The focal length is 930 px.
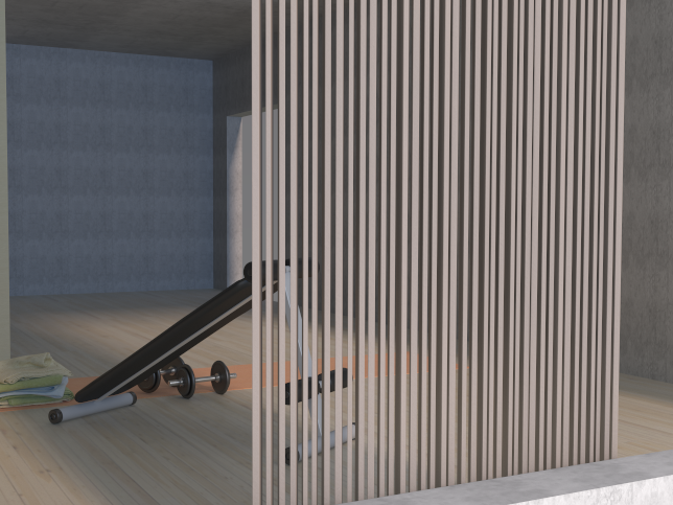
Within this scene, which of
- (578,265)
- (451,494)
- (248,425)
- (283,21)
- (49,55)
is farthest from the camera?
(49,55)

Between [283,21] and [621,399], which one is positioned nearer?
[283,21]

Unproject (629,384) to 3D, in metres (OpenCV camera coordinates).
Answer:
(1.61, 0.72, 5.09)

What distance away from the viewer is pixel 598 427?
255 cm

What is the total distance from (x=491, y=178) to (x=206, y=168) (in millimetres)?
9150

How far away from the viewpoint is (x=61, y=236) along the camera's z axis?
10459mm

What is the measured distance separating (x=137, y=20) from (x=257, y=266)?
7.40 meters

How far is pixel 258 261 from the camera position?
205cm

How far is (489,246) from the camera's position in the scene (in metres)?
2.37

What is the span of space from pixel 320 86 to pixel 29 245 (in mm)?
3906

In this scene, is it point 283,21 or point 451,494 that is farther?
point 451,494

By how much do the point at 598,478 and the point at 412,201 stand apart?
859 millimetres

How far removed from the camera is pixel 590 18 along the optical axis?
2476mm

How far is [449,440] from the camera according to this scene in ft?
7.60

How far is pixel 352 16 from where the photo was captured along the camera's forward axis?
7.00 feet

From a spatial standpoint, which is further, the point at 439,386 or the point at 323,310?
the point at 439,386

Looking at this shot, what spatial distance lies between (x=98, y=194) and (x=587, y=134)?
29.0ft

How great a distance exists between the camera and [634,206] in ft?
17.5

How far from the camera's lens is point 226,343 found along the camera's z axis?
6.60 meters

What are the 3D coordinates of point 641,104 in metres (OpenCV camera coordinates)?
(1.73, -0.84, 5.27)

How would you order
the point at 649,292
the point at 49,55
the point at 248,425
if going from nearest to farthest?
the point at 248,425 < the point at 649,292 < the point at 49,55

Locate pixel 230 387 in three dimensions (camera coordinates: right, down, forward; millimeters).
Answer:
(-566, 719, 4936)

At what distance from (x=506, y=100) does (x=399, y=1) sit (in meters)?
0.40
